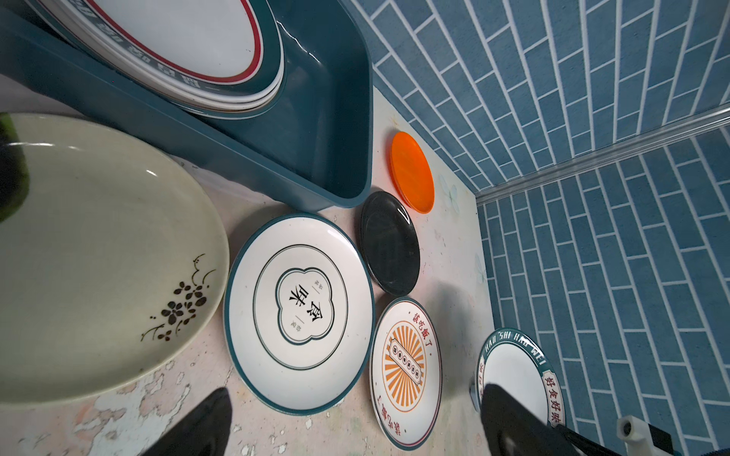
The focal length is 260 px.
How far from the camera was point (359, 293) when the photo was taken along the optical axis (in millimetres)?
324

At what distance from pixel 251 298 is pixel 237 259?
3.5 cm

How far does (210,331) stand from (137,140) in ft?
0.450

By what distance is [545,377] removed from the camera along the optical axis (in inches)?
16.44

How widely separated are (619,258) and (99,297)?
3.088 ft

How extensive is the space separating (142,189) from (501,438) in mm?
242

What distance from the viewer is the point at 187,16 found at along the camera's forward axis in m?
0.211

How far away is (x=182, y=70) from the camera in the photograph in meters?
0.194

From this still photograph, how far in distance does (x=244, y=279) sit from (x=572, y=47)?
0.627m

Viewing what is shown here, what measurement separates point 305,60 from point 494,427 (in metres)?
0.394

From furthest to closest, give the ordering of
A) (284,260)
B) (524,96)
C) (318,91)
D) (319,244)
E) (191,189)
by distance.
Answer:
(524,96) > (318,91) > (319,244) > (284,260) > (191,189)

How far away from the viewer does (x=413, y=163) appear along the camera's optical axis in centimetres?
51.5

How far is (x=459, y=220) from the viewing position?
2.228ft

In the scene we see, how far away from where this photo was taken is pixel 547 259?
0.733 meters

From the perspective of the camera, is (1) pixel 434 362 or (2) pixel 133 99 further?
(1) pixel 434 362

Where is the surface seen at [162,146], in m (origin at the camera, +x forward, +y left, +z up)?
(0.186, 0.140, 0.070)

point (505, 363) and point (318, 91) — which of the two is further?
point (505, 363)

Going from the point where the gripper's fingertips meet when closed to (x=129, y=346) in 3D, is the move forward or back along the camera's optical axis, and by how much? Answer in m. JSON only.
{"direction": "forward", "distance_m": 0.071}

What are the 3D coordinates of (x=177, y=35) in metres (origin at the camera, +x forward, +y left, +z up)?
(0.202, 0.140, 0.159)

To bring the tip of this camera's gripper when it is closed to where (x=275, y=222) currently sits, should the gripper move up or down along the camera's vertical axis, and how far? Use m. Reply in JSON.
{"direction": "up", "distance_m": 0.074}

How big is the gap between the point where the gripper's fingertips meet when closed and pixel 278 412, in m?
0.161

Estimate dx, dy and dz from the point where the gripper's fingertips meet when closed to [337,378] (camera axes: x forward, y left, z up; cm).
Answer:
(17.9, 1.8, -7.8)

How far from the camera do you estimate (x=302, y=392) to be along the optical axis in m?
0.243

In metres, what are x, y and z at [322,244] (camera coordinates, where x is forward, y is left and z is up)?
(0.295, 0.037, 0.005)

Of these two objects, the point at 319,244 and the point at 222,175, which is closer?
the point at 222,175

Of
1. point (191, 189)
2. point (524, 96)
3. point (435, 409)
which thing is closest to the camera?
point (191, 189)

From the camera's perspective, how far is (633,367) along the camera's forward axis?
575mm
